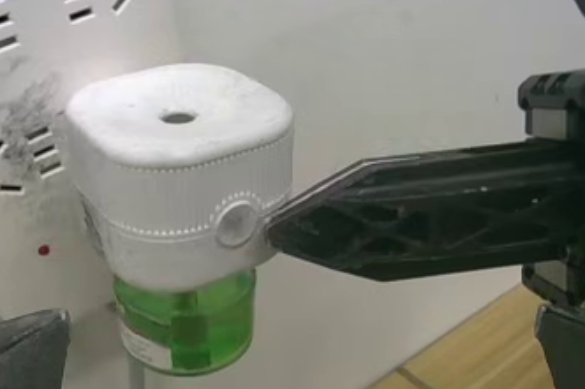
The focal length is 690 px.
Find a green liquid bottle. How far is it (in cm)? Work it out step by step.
Location: (192, 331)
Edges: (122, 329), (253, 322)
Size in pixels = sqrt((253 - 122)**2 + (329 - 322)**2) = 131 px
Physical size ~ 3.7 cm
Depth = focal length * physical size / size in pixels = 690 * 3.7 / 131 = 19.5 cm
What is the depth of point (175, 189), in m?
0.16
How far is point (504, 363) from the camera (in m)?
0.49
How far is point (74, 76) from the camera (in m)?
0.20
